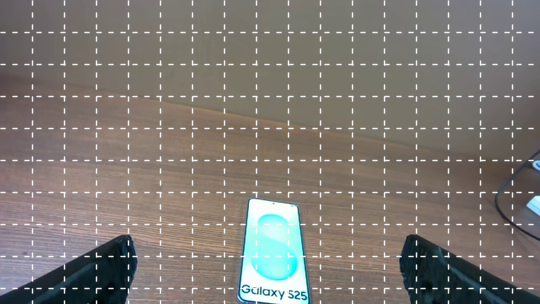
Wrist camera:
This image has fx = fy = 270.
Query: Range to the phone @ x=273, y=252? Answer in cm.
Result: 30.1 centimeters.
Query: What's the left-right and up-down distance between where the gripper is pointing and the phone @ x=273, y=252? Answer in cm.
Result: Right by 0.4 centimeters, down by 15.9 centimeters.
